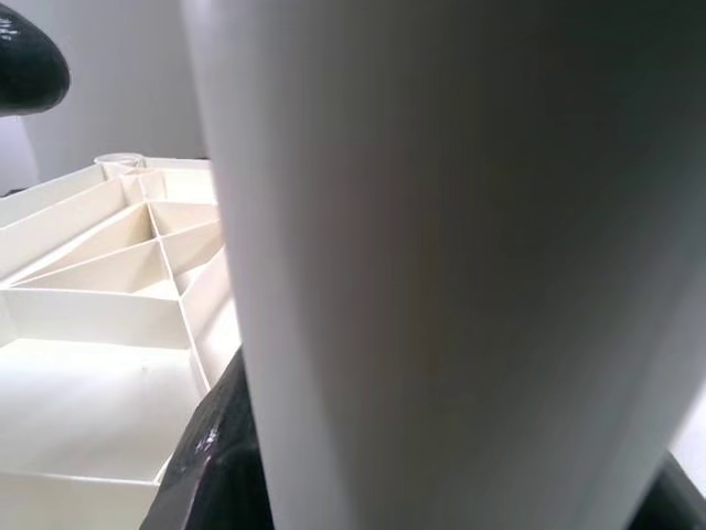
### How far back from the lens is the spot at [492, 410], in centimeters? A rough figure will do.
Roughly 5 cm

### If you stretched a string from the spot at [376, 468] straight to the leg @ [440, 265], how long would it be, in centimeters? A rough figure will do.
Roughly 3 cm

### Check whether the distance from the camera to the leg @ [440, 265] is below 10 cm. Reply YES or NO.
YES

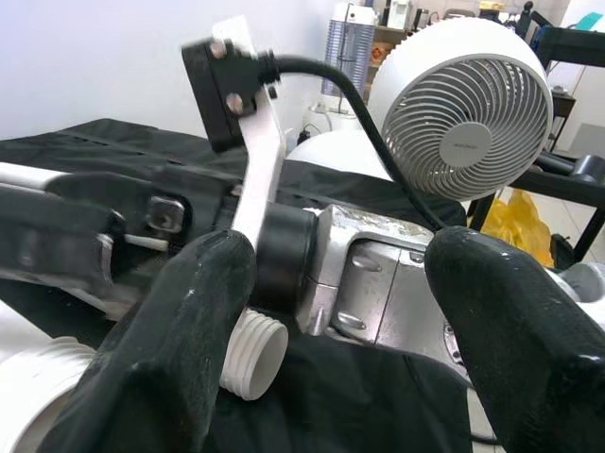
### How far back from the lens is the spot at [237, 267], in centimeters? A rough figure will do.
Roughly 9 cm

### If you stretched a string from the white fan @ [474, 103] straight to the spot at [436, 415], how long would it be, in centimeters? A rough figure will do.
Roughly 41 cm

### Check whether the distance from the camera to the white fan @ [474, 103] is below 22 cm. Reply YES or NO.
NO

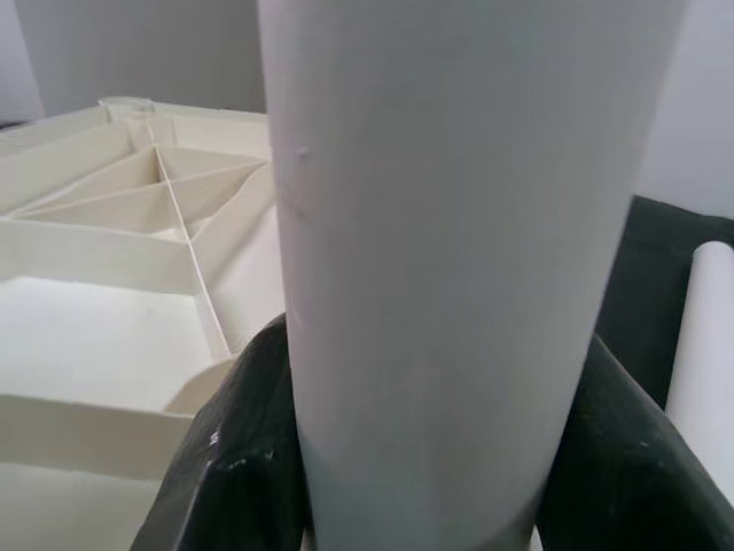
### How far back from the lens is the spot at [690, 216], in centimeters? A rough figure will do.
Roughly 41 cm

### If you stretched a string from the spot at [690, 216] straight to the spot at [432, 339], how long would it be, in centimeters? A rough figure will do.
Roughly 46 cm

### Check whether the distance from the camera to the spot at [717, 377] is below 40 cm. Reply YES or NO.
YES

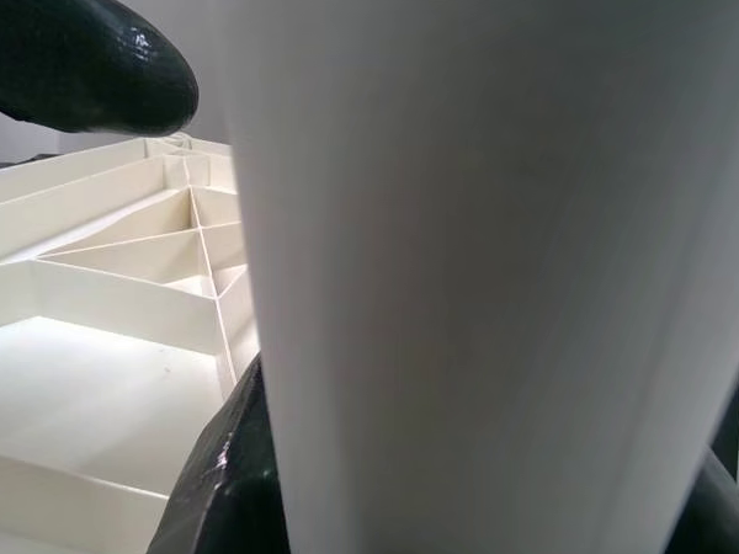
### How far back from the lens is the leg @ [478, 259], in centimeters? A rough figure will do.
Roughly 5 cm

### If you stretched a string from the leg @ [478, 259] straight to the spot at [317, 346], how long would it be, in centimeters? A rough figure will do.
Roughly 2 cm

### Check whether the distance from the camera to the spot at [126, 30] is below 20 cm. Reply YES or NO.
YES

